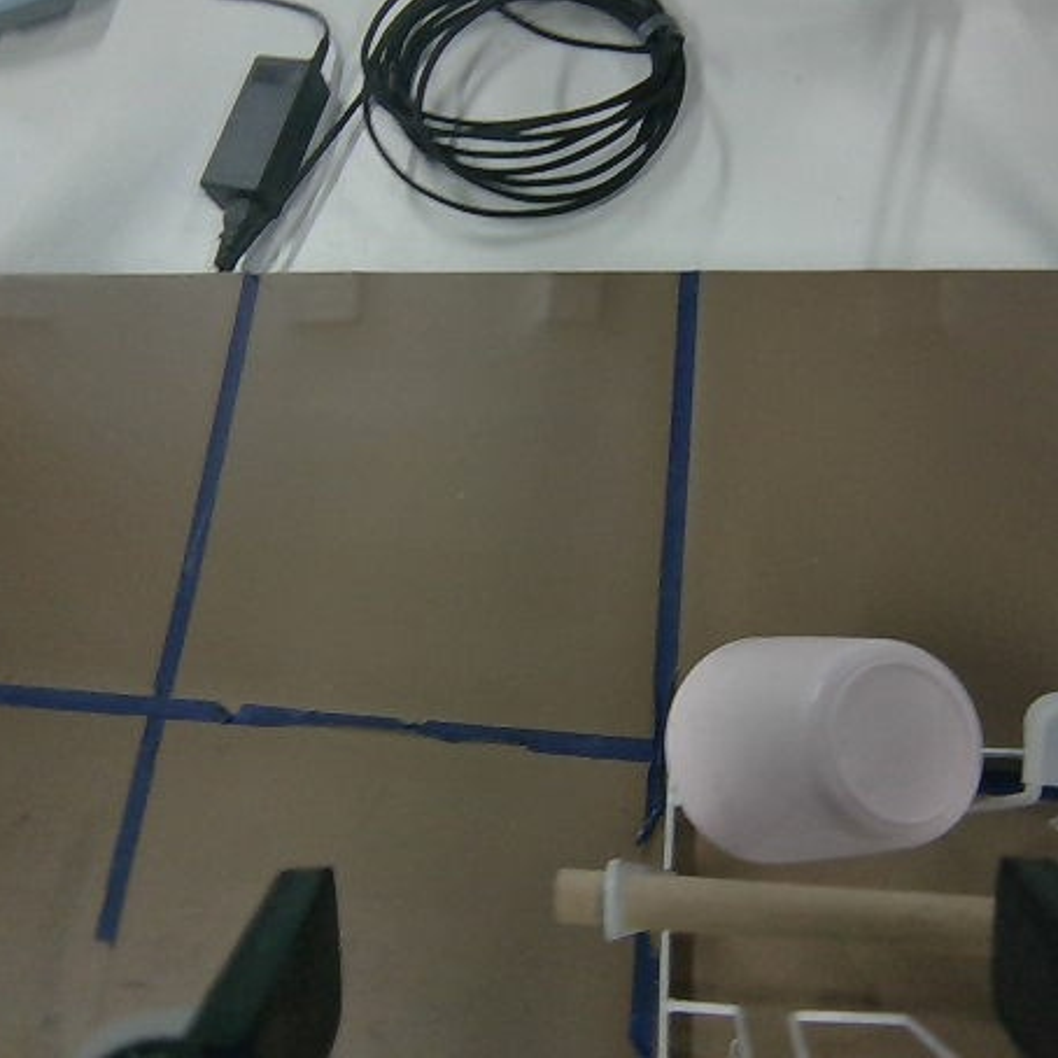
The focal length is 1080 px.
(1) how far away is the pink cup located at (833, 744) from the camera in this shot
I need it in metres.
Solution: about 0.298 metres
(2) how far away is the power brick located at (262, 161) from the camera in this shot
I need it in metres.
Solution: about 0.676 metres
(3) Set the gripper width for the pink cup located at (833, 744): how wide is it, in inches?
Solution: about 2.6 inches
